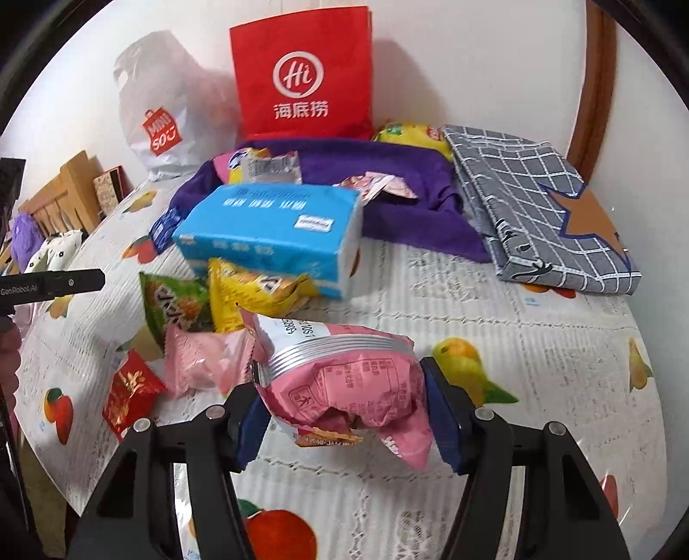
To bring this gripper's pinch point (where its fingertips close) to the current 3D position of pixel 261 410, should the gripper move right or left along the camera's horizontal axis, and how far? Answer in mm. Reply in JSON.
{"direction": "left", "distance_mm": 33}

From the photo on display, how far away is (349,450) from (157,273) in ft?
0.869

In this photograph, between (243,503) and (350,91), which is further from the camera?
(350,91)

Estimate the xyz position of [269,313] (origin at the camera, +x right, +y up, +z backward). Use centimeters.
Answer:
(-5.0, -1.3, -16.0)

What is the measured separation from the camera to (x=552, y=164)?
1.031 ft

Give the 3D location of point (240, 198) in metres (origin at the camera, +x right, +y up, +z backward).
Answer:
(-0.098, 0.084, -0.210)

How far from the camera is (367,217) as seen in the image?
0.249 meters

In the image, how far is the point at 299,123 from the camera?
374 mm

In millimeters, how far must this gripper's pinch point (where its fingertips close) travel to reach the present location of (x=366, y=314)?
80

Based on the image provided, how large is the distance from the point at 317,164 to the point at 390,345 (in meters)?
0.368

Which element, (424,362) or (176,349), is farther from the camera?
(176,349)

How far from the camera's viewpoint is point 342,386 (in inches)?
3.38

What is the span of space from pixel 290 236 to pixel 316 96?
31.1 cm

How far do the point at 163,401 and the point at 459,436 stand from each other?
0.192 metres

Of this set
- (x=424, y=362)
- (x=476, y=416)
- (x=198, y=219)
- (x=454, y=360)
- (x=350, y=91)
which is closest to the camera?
(x=476, y=416)

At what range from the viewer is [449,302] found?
0.212 metres

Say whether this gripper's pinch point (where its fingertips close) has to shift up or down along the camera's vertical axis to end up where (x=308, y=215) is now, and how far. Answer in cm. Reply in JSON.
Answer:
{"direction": "up", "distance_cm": 9.5}

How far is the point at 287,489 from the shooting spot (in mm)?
121

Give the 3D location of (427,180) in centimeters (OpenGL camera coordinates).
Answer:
(10.2, 14.9, -31.8)

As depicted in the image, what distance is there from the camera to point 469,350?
0.183m

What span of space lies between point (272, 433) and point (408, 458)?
3.57 inches

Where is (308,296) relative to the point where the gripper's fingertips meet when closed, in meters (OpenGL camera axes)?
(-0.032, 0.034, -0.071)

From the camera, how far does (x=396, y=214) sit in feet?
0.786

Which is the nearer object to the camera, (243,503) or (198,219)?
(243,503)

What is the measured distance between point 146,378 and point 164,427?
0.382 ft

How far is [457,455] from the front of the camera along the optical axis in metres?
0.063

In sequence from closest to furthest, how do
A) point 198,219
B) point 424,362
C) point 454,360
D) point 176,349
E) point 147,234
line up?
point 424,362 < point 176,349 < point 454,360 < point 198,219 < point 147,234
